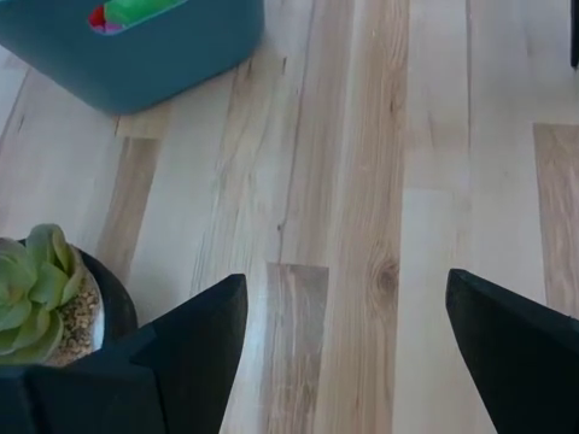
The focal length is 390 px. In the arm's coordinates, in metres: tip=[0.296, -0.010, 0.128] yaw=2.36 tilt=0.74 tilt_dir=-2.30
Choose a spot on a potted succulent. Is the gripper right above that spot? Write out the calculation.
Potted succulent: pixel (11, 293)
Going straight down, the gripper lands at: (338, 339)
Error right in the picture ≈ -0.148 m
Error up in the picture ≈ 0.013 m
Picture right, in the arm's axes = (cos(yaw), sin(yaw)) = (cos(2.36), sin(2.36)) = (-0.710, 0.704)
Picture up, in the arm's axes = (-sin(yaw), cos(yaw)) = (-0.704, -0.710)
Move = error right × picture right + error up × picture up = -0.148 × (-0.710, 0.704) + 0.013 × (-0.704, -0.710) = (0.096, -0.113) m
New position = tip + move = (0.296, -0.010) + (0.096, -0.113) = (0.392, -0.123) m
Distance to move = √(0.096² + (-0.113)²) = 0.148 m
Lined up (within 0.02 m)? 0.148 ≥ 0.02, so no
